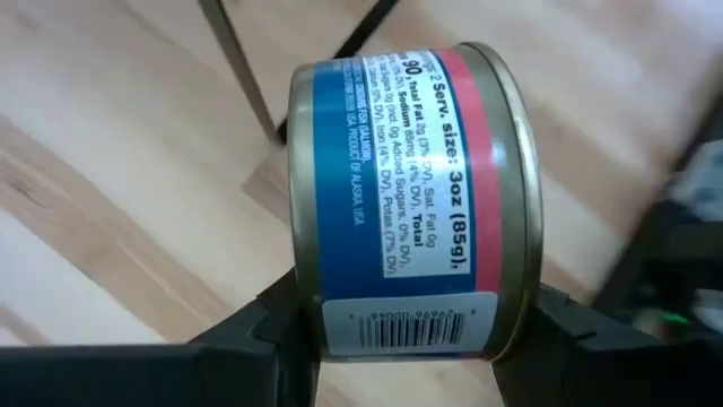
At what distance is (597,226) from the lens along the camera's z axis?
0.234 m

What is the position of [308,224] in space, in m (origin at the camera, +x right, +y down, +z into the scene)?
(-0.011, 0.003, 0.068)

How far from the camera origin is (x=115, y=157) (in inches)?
8.15

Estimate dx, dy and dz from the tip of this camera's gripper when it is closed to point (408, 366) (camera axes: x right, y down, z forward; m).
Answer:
(0.013, 0.073, 0.099)

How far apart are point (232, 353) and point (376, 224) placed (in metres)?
0.032

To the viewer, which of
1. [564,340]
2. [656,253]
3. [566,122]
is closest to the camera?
[564,340]

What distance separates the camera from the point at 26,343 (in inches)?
7.42

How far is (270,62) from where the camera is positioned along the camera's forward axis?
0.226 m

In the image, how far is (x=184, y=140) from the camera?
0.698 feet

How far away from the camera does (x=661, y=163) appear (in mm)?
247

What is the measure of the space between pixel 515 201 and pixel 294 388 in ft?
0.184

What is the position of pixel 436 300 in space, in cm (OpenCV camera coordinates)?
(1.3, 1.8, 7.0)

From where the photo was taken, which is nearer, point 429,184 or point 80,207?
point 429,184

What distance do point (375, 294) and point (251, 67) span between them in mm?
198

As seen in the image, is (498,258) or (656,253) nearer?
(498,258)

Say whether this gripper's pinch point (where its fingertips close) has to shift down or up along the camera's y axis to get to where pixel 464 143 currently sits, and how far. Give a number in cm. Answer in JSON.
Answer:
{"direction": "up", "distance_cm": 3.0}

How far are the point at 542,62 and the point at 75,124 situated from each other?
0.962 feet

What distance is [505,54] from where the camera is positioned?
0.806 ft

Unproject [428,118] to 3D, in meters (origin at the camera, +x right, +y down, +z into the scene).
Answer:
(0.012, -0.017, 0.070)

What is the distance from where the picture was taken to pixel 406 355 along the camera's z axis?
0.079 meters

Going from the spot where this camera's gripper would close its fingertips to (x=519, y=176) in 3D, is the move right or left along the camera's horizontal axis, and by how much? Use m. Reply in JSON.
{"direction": "right", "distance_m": 0.018}

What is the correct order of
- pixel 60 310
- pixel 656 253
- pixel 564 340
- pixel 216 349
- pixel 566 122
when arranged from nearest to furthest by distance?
pixel 216 349
pixel 564 340
pixel 60 310
pixel 656 253
pixel 566 122

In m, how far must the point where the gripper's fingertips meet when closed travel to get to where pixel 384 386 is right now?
0.126

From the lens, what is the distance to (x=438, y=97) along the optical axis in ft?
0.237

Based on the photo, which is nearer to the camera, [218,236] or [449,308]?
[449,308]

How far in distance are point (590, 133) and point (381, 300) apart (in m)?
0.237

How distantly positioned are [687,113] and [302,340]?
31.2cm
